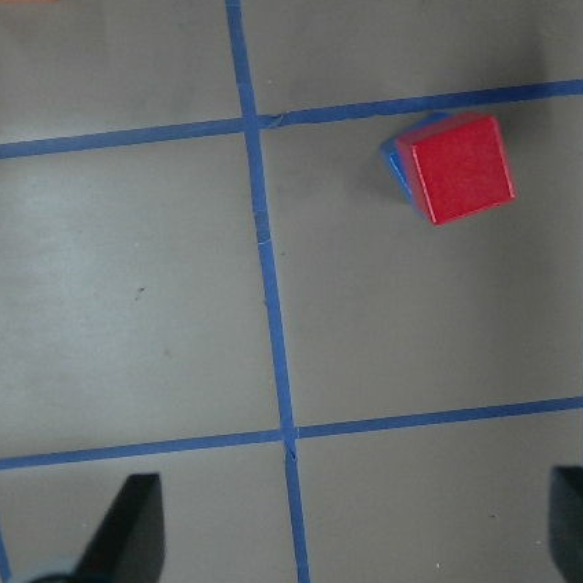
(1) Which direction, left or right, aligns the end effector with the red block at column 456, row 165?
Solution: right
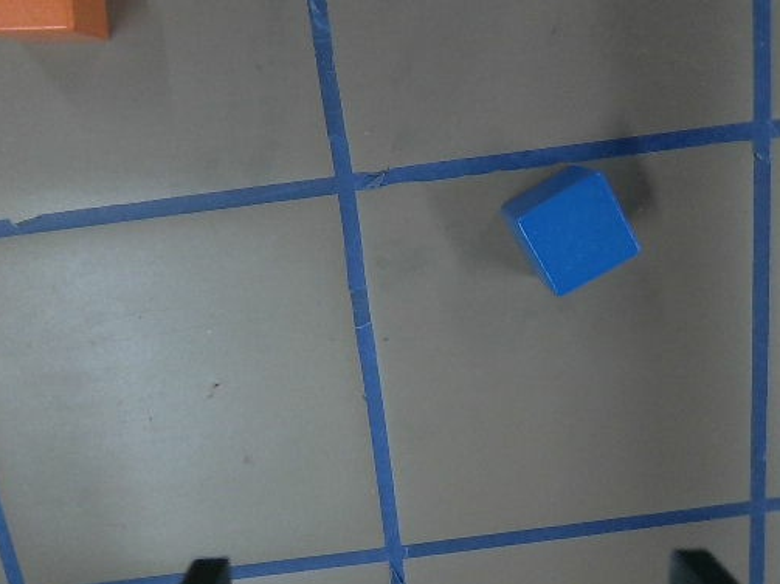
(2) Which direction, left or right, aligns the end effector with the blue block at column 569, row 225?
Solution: right
